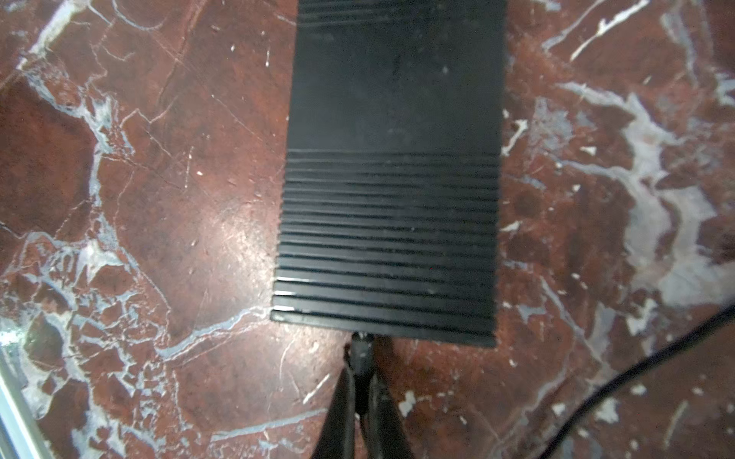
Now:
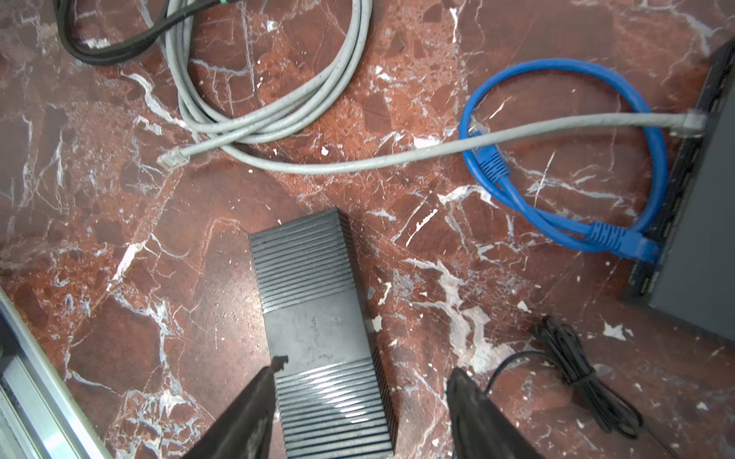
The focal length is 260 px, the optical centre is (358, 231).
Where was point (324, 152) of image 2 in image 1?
out of view
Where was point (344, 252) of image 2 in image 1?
out of view
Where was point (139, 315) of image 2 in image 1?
[64, 115]
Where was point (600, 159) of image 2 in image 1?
out of view
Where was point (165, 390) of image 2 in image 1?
[90, 240]
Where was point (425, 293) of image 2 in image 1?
[593, 148]
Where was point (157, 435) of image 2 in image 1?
[68, 308]
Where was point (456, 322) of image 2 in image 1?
[644, 209]
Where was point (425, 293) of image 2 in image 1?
[592, 148]
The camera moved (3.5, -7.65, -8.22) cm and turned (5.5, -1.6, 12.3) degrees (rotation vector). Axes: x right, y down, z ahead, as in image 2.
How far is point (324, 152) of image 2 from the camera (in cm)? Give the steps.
Same point in image 1: out of view, so can't triangulate
Depth by eye ≈ 20.4 cm
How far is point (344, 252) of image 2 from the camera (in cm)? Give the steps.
Same point in image 1: out of view, so can't triangulate
Depth by eye ≈ 16.4 cm
